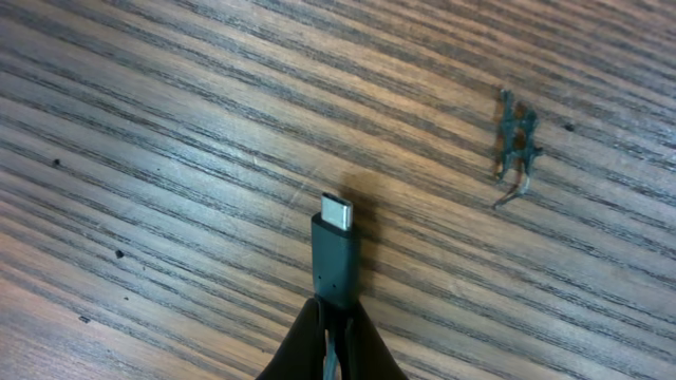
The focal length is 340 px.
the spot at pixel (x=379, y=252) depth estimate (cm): 8.5
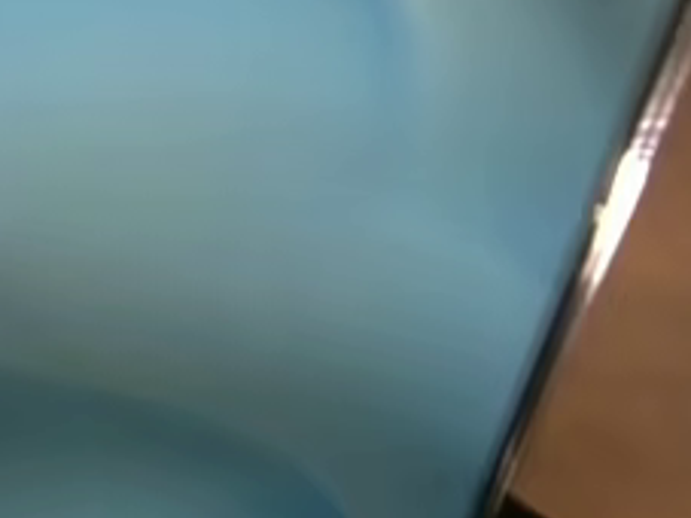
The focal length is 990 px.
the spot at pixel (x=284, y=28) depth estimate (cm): 6.5
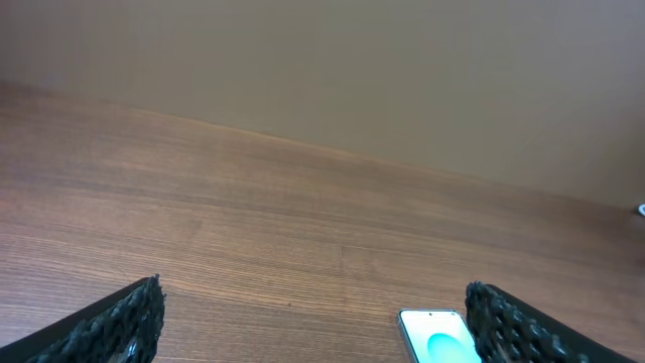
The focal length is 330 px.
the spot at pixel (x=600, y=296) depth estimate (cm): 42.4
